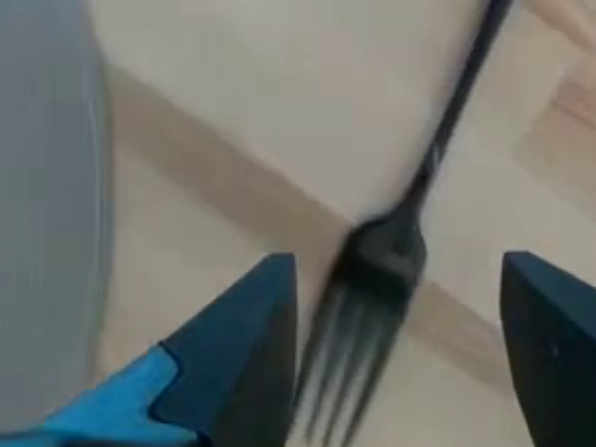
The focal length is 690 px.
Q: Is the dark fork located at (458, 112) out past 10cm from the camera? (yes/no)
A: Yes
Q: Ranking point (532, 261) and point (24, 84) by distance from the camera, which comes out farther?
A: Point (24, 84) is deeper.
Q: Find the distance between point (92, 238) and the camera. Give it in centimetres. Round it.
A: Roughly 22cm.
